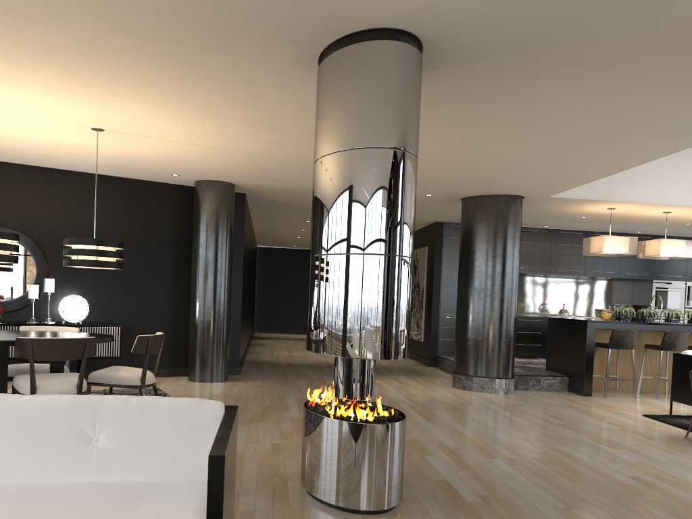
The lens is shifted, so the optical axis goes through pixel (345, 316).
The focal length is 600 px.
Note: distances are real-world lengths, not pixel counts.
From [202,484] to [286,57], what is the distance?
2716 millimetres

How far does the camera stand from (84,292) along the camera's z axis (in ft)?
25.9

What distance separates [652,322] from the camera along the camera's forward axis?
874 cm

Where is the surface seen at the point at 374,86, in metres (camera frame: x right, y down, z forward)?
(0.16, -1.28, 3.32)

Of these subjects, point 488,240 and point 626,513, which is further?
point 488,240

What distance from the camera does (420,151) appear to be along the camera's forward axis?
5.98 m

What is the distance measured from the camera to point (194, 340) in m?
8.11

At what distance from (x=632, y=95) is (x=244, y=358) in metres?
7.92

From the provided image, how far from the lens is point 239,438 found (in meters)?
5.06

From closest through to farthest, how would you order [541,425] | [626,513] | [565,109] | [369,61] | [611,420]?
1. [369,61]
2. [626,513]
3. [565,109]
4. [541,425]
5. [611,420]

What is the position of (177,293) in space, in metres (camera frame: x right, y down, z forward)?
(-2.41, -0.33, 8.51)

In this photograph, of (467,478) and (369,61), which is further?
(467,478)

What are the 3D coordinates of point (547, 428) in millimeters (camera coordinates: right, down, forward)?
(2044, 1133, 6065)

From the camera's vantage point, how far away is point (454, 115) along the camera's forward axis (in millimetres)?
4789

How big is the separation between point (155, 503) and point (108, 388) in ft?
18.7

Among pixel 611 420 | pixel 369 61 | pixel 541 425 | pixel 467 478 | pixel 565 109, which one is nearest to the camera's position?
pixel 369 61

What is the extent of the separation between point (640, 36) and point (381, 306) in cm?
205

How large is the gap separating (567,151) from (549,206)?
3.35 meters

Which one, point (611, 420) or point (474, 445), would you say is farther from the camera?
point (611, 420)

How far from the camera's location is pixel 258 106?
478 cm

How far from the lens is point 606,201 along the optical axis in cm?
830

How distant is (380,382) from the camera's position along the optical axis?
8.90m

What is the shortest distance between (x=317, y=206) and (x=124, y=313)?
5380 mm
